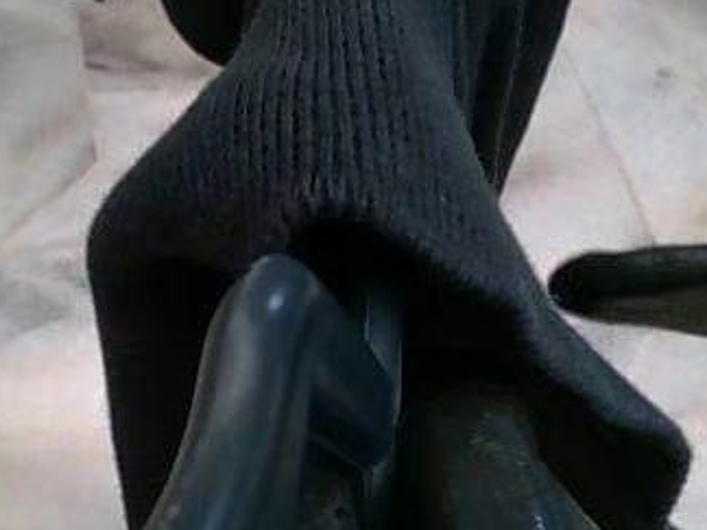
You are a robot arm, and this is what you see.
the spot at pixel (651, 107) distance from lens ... 122.4 centimetres.
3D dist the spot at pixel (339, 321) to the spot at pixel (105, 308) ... 4.0 centimetres.
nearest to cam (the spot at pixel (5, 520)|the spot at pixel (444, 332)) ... The spot at pixel (444, 332).
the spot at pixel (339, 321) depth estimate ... 7.2 centimetres.
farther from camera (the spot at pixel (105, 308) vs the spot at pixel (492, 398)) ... The spot at pixel (105, 308).
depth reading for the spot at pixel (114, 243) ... 9.6 centimetres.
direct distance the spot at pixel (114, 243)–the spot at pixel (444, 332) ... 3.7 centimetres.
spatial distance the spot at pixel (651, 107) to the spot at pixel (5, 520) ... 94.8 centimetres.
